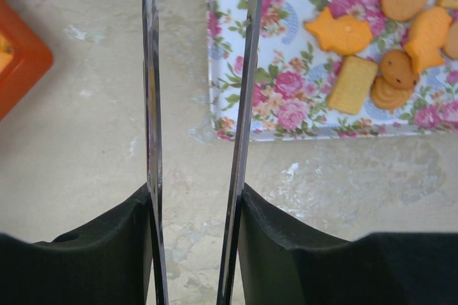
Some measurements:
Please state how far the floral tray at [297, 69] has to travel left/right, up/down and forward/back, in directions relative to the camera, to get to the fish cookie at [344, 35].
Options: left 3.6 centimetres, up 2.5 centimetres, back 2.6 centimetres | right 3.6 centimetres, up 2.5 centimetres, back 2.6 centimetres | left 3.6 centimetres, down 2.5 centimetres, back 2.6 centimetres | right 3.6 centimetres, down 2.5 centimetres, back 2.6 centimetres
right 3.6 centimetres, up 2.5 centimetres, back 2.6 centimetres
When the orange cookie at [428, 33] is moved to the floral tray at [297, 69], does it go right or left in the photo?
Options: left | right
left
